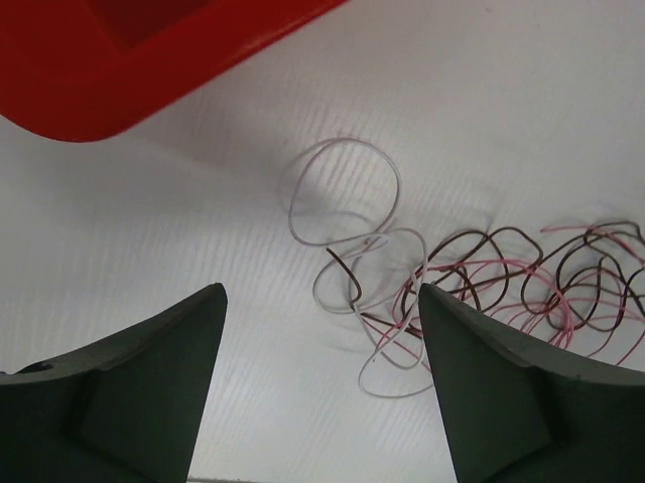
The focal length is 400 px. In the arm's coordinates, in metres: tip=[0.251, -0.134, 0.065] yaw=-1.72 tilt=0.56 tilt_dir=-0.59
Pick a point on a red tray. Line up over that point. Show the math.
Red tray: at (117, 81)
Going straight down, the gripper lands at: (293, 242)
Offset right in the image ~ -0.054 m
Offset up in the image ~ 0.074 m
Image right, in the arm's axes = (cos(yaw), sin(yaw)) = (cos(-1.72), sin(-1.72)) = (-0.149, -0.989)
Image up, in the arm's axes = (-sin(yaw), cos(yaw)) = (0.989, -0.149)
Move = offset right * image right + offset up * image up = -0.054 * (-0.149, -0.989) + 0.074 * (0.989, -0.149) = (0.081, 0.042) m
Goal = tip + move = (0.251, -0.134) + (0.081, 0.042) = (0.332, -0.092) m
Distance to move = sqrt(0.081**2 + 0.042**2) = 0.091 m
Lined up already (within 0.02 m)? 0.091 >= 0.02, so no
